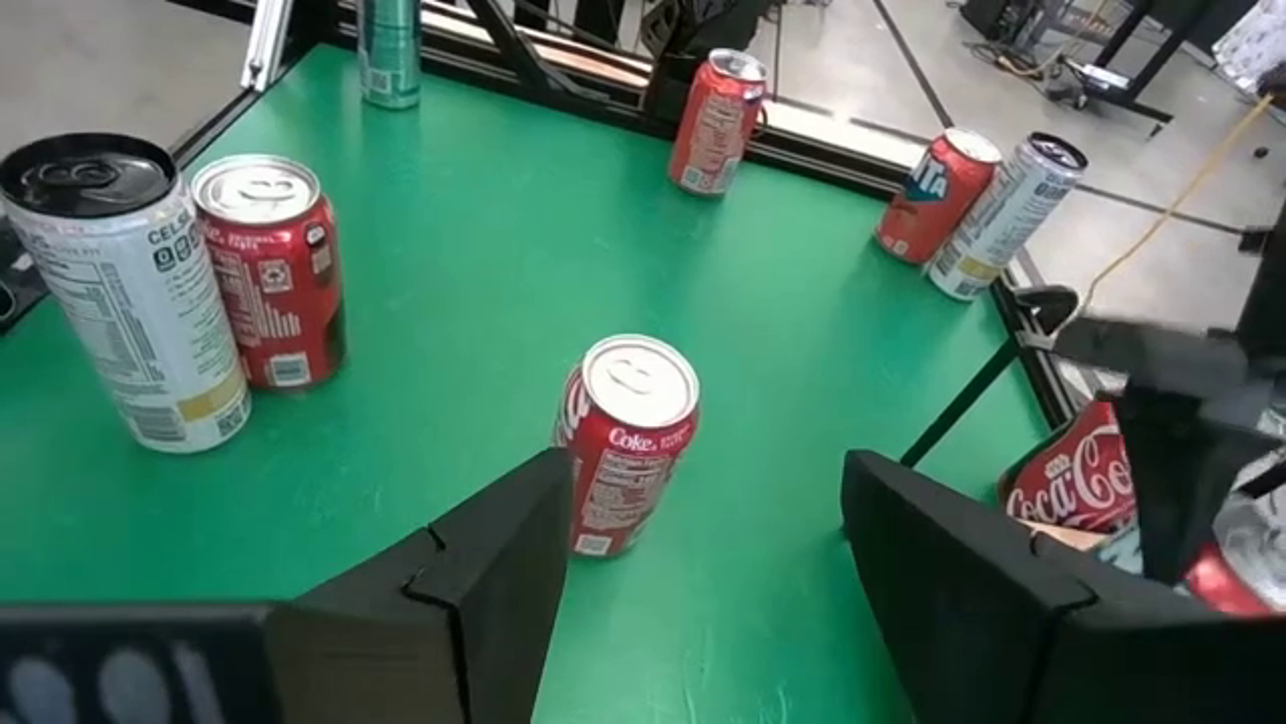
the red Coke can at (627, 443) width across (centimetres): 6
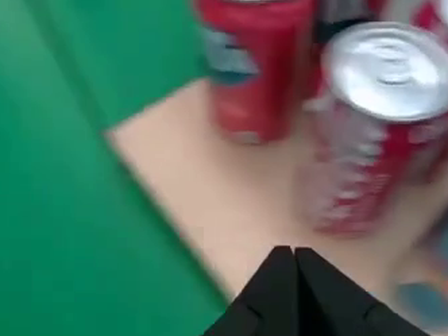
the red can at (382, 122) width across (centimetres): 5
